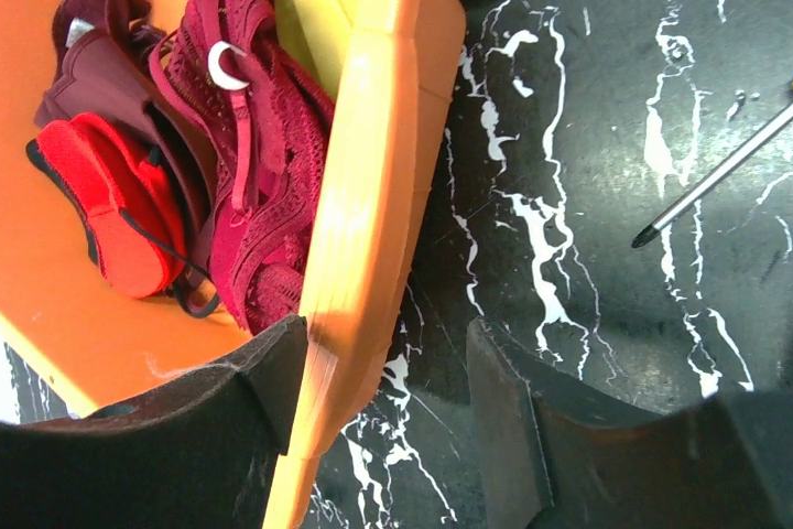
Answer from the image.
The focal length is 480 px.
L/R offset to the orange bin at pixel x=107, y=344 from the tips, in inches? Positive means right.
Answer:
-7.0
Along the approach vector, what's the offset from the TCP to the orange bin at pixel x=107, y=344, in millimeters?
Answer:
74
